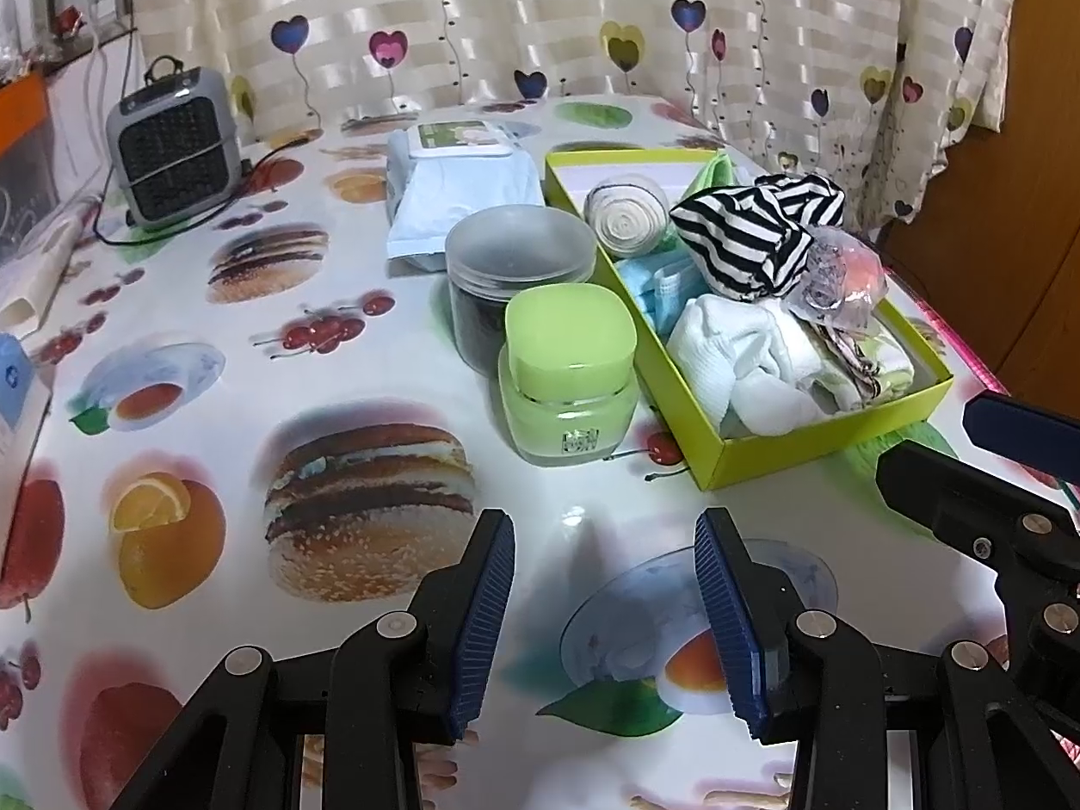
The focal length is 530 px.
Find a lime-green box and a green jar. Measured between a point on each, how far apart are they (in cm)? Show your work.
Lime-green box: at (719, 460), depth ≈ 20.1 cm
Green jar: at (566, 378), depth ≈ 18.3 cm
Gap in the image plane ≈ 6.6 cm
Depth gap = 20.1 − 18.3 = 1.8 cm
Total distance = √(gap in the image plane² + depth gap²) = √(6.6² + 1.8²) = 6.8 cm
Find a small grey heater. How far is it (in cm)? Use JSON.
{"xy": [174, 148], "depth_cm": 30.3}
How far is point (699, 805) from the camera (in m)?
0.13
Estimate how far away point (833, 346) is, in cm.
24.2
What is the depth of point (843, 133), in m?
0.79
